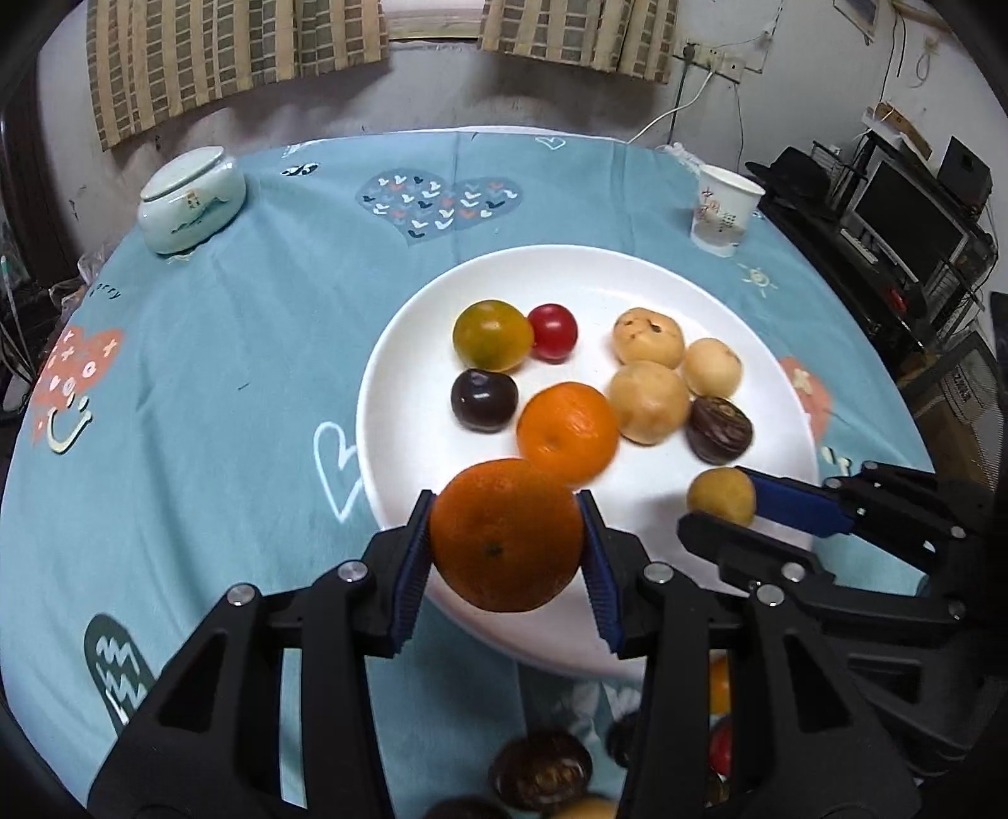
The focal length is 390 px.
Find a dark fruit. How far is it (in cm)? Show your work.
Location: (484, 399)
Edges: (478, 430), (489, 372)
Size in pixels = √((489 − 478)² + (430 − 372)²) = 59 px
Real size ≈ 2.8 cm
Depth = focal length × real size / size in pixels = 390 × 2.8 / 59 = 18.5 cm
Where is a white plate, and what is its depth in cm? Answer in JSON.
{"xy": [411, 441], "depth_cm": 17.7}
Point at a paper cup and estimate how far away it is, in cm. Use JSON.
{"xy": [729, 197], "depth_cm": 28.0}
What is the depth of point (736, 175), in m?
0.300
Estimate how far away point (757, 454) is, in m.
0.199
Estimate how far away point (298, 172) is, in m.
0.346
